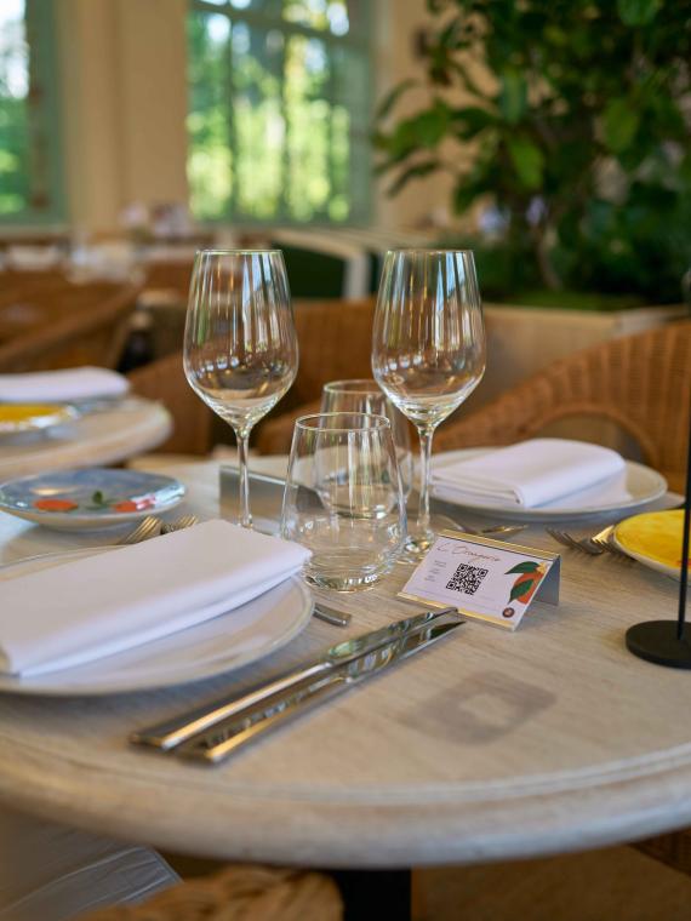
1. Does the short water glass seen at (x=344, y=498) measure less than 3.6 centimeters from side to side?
Nope.
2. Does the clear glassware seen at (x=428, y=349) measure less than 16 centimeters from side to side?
Yep.
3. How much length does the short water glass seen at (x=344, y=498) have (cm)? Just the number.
12.4
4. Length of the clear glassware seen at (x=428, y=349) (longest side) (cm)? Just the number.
23.1
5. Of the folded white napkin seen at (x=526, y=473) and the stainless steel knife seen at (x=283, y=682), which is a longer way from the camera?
folded white napkin
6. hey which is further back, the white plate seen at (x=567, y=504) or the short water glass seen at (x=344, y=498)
white plate
